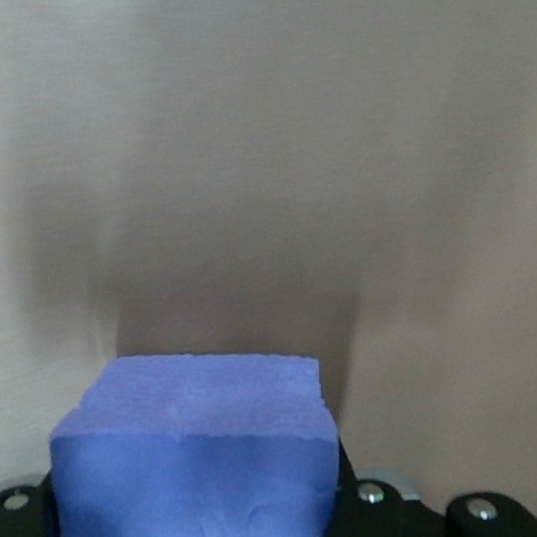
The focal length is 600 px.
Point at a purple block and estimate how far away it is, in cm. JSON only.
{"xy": [195, 463], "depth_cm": 10.8}
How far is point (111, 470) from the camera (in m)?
0.108
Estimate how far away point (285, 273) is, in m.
0.175
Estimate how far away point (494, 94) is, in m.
0.176
